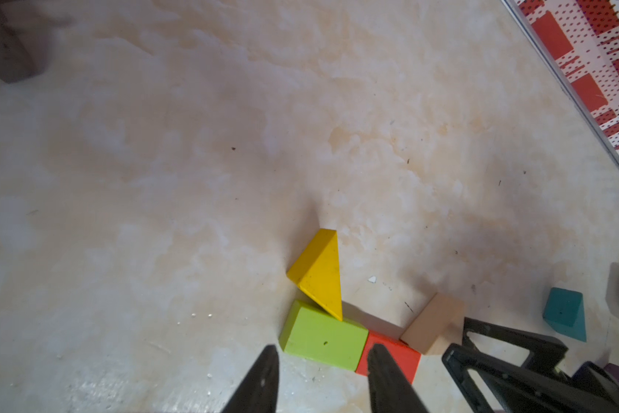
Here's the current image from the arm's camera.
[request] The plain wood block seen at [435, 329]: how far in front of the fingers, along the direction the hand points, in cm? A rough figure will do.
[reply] 8 cm.
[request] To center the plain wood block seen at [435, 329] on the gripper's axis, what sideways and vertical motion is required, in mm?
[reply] Right 92 mm; down 80 mm.
